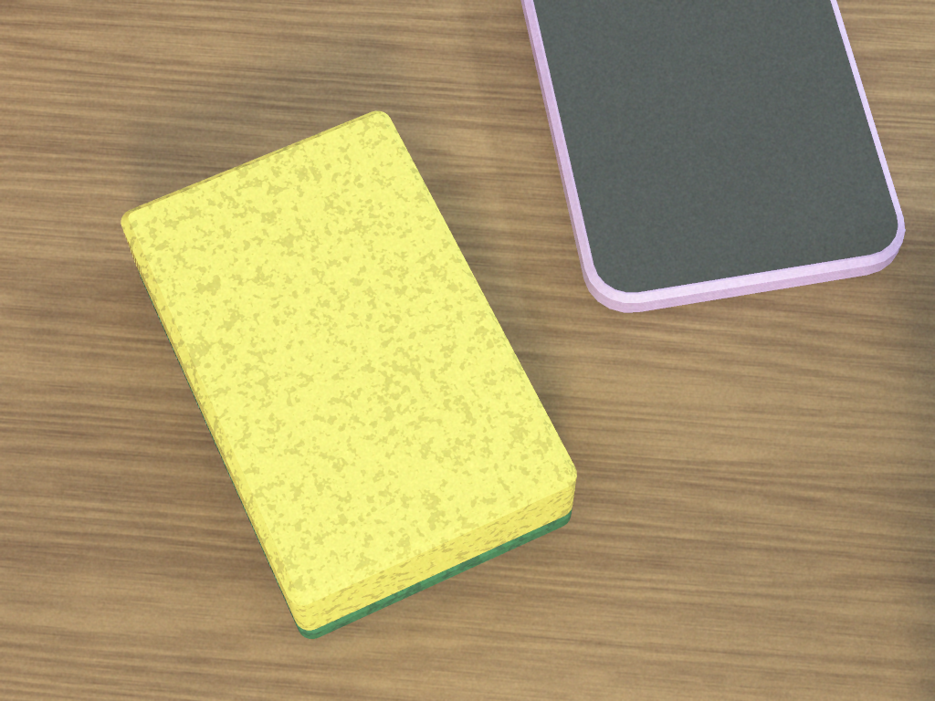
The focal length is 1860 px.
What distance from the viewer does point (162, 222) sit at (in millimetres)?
411

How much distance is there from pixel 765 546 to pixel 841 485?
0.90 inches

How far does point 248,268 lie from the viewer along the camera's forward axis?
406 mm

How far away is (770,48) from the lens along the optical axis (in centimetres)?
45.3

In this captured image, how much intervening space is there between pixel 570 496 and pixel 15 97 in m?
0.17

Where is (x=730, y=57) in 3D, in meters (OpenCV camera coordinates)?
(0.064, -0.071, 0.452)

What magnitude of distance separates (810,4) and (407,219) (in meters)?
0.12

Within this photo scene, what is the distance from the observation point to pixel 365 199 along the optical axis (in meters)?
0.41

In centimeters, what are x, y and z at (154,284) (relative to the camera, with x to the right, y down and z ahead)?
(-6.8, -1.4, 40.6)

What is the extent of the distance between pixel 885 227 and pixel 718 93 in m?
0.05

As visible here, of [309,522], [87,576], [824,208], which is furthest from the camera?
[824,208]

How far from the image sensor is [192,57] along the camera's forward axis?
46.2 cm

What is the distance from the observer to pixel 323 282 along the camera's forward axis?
405 millimetres

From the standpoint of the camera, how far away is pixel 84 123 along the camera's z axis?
455mm

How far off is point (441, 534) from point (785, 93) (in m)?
0.14

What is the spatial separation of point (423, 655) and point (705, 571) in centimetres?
6.4

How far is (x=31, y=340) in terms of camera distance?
431 mm

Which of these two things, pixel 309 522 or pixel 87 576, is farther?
pixel 87 576

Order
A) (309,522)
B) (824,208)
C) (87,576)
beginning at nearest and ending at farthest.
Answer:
(309,522), (87,576), (824,208)

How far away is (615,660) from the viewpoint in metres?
0.40

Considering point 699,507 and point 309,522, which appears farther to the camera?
point 699,507

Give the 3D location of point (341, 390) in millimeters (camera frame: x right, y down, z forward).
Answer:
(-27, 8, 394)
